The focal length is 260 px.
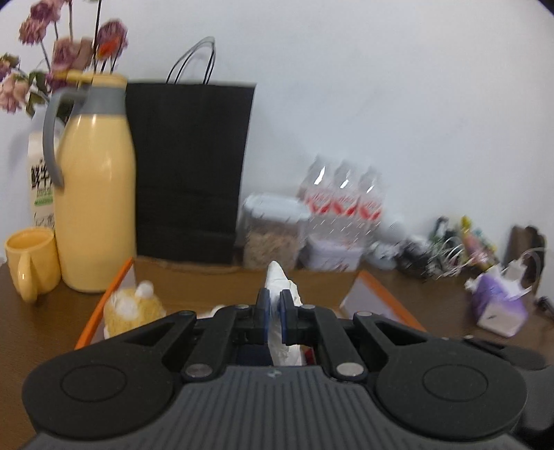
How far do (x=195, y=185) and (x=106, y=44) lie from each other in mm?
286

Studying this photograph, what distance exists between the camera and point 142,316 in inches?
6.80

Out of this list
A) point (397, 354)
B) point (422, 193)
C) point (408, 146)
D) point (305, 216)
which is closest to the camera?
point (397, 354)

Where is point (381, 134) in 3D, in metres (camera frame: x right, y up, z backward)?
(0.253, 0.234, -0.554)

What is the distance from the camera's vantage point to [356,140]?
0.552 meters

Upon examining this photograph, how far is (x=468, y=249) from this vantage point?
0.612 m

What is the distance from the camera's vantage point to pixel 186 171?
1.377ft

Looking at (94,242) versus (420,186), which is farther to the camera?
(420,186)

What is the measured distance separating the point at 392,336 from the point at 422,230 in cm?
69.5

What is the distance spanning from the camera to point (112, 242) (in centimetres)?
31.7

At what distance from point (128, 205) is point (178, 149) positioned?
0.438 ft

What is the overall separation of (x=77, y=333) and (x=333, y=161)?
1.872 ft

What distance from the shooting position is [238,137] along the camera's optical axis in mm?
405

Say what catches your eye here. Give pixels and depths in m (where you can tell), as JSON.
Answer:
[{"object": "black paper bag", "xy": [190, 166], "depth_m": 0.418}, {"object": "yellow jug", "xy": [94, 201], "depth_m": 0.281}, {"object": "purple tissue pack", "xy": [499, 308]}, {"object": "yellow plush toy", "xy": [133, 308], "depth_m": 0.172}]

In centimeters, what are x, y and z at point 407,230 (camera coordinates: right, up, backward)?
(36.6, 0.4, -65.2)

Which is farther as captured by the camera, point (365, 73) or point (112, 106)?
point (365, 73)

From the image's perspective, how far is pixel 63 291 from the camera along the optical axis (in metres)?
0.287

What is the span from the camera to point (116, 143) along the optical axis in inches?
11.45
